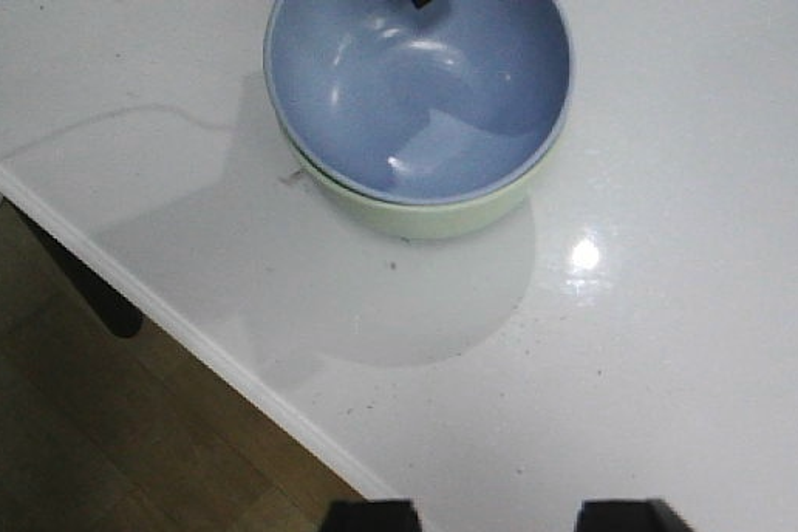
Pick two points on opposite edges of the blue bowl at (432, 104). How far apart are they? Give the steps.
Actual size ≈ 12.8 cm
Edge pixels: (272, 102), (565, 102)
Size in the image = 565 - 272 = 293 px
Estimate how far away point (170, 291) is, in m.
0.37
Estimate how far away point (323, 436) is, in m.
0.34
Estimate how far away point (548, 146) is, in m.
0.33
